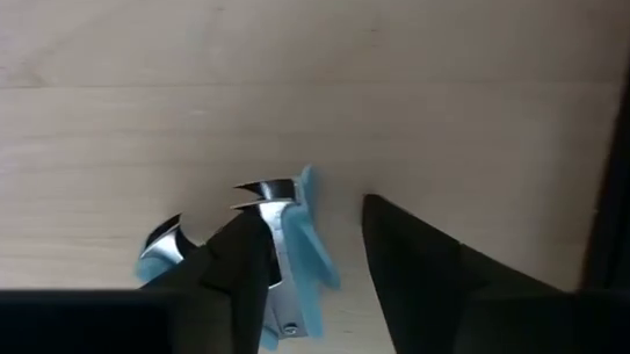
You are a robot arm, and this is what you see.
The lateral and vertical move bringing the gripper in line with the pale blue staple remover at column 296, row 255 is 0.2 inches left and 0.4 inches down.
